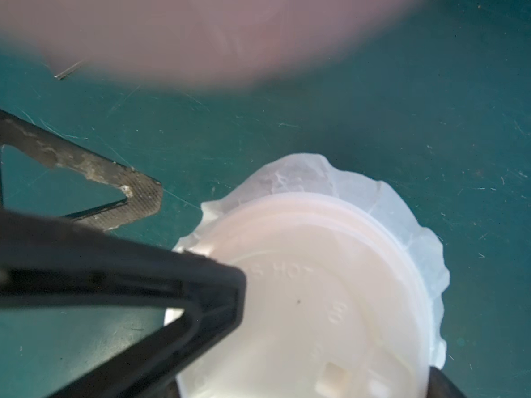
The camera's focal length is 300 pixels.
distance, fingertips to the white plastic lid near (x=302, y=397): 0.8 cm
